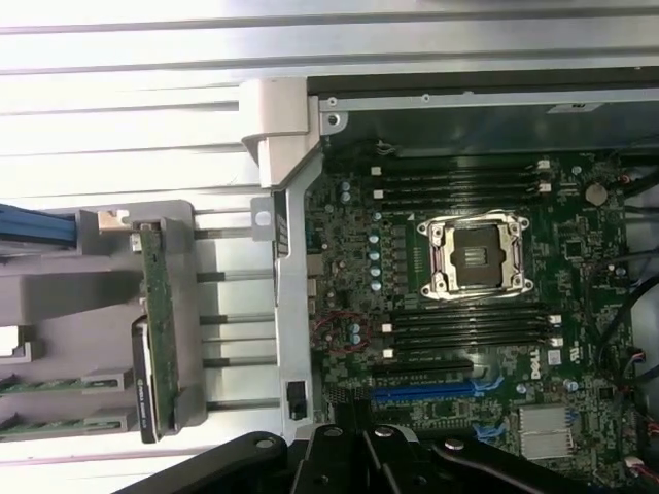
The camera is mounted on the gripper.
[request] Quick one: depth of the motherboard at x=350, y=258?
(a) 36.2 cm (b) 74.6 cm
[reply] (a)
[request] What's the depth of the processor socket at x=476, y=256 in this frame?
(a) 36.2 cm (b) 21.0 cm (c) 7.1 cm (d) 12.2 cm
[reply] (a)
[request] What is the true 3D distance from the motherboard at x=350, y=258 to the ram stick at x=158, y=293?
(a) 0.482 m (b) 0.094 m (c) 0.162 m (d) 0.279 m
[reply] (c)
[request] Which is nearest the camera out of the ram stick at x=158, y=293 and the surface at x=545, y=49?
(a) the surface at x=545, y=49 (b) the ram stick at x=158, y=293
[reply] (b)
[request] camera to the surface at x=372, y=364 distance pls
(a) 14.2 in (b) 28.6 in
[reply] (a)
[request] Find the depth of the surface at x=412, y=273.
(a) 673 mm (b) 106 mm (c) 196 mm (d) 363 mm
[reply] (d)
